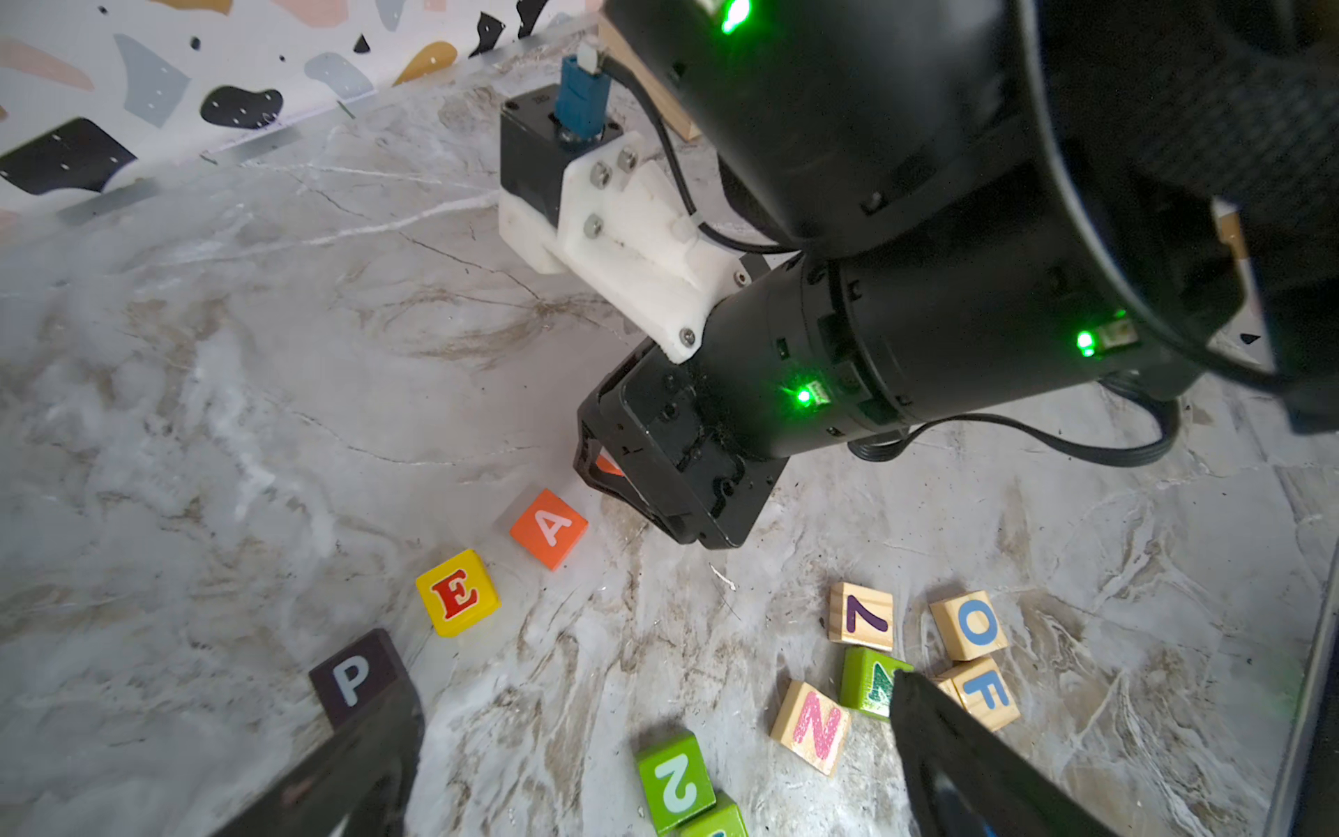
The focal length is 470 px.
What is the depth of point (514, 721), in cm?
22.6
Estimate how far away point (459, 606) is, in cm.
22.1
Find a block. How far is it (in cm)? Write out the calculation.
Location: (676, 782)
Edges: (645, 793), (706, 772)
Span in pixels = sqrt((706 - 645)^2 + (793 - 772)^2) = 65 px
True span: about 2.9 cm
Distance = focal length * true span / span in pixels = 470 * 2.9 / 65 = 21.0 cm
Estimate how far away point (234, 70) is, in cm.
31.2
